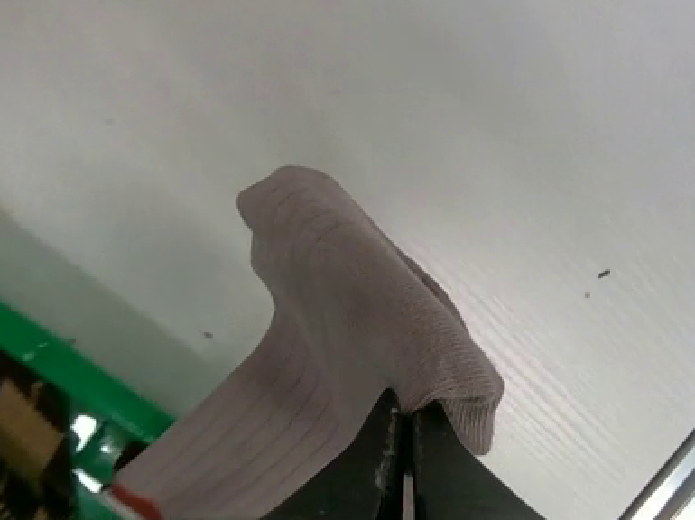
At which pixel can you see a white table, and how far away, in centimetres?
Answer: column 634, row 94, 34.6 centimetres
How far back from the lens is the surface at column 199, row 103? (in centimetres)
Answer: Roughly 31.1 centimetres from the viewpoint.
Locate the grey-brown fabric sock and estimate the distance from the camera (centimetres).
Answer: column 338, row 311, 16.5 centimetres
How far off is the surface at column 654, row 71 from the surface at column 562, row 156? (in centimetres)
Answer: About 6.8 centimetres apart.
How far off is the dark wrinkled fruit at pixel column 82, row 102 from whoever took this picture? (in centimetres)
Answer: I can't find the dark wrinkled fruit in this picture.
